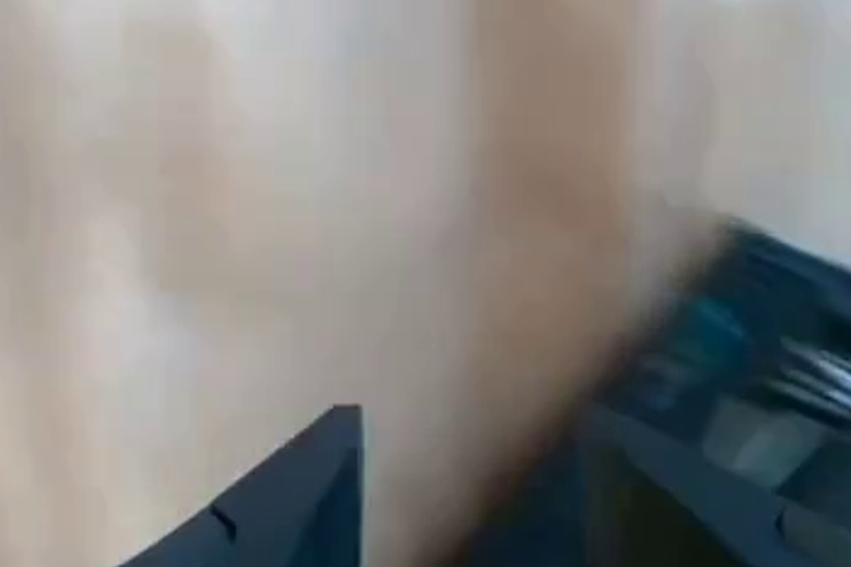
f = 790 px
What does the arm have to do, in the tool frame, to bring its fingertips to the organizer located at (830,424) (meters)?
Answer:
Right by 0.077 m, down by 0.025 m, forward by 0.048 m
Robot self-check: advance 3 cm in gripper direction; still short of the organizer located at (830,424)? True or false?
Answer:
True
